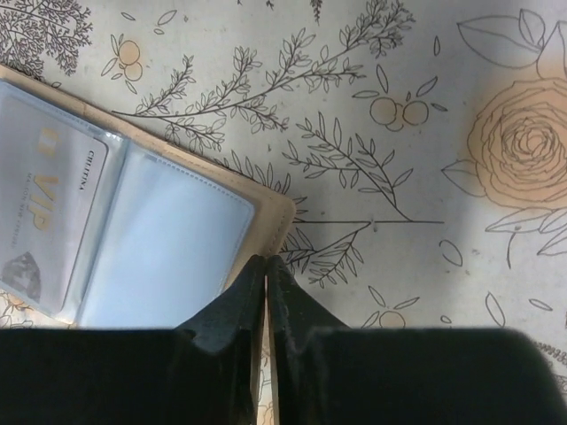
Input: Is the arm lined up on the silver VIP card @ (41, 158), give or take 0.05 m? Answer yes or no.
Output: No
Input: The silver VIP card: still ahead of the fingertips after they advance 0.1 m in the direction they face? Answer yes or no.
Output: No
